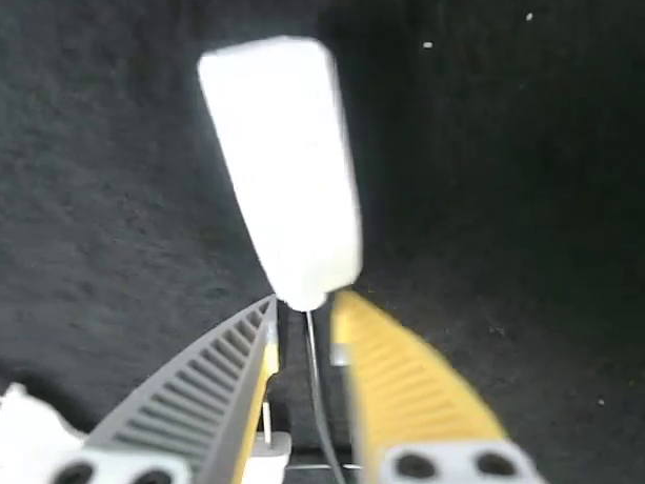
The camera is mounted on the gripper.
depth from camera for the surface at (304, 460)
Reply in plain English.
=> That's 15.3cm.
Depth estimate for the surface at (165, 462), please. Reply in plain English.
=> Somewhere near 7.2cm.
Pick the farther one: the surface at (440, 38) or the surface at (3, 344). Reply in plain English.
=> The surface at (3, 344), I'd say.
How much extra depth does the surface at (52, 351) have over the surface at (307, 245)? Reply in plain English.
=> Around 4.6cm deeper.
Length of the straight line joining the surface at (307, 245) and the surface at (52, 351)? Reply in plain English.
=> My estimate is 9.6cm.
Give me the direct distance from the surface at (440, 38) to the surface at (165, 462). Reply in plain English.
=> Looks like 9.7cm.
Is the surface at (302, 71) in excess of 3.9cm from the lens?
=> yep
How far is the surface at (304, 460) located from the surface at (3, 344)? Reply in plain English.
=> The distance is about 9.8cm.
